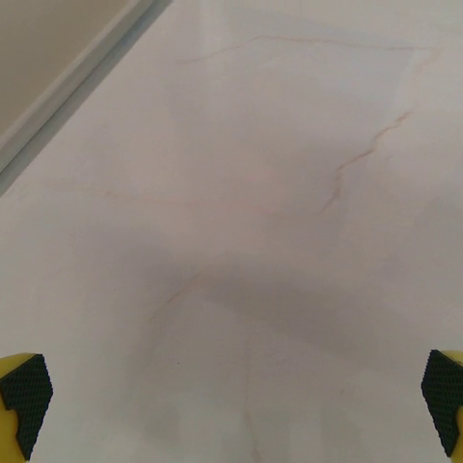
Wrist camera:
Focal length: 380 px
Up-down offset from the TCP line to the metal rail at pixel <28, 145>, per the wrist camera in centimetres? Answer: up: 1.6 centimeters
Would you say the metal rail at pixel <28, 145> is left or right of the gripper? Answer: left
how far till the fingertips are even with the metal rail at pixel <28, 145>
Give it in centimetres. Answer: 17.5 centimeters
